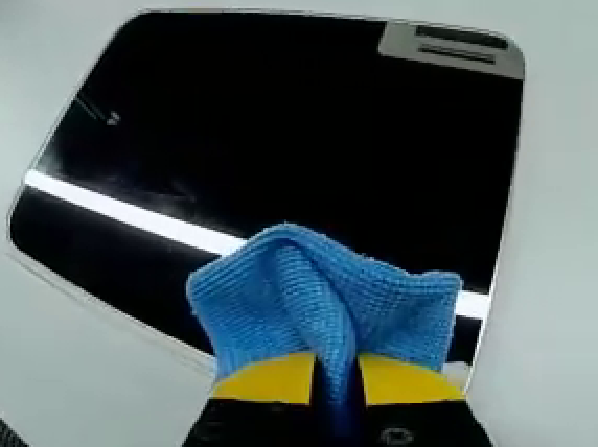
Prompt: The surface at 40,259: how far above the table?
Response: 0mm

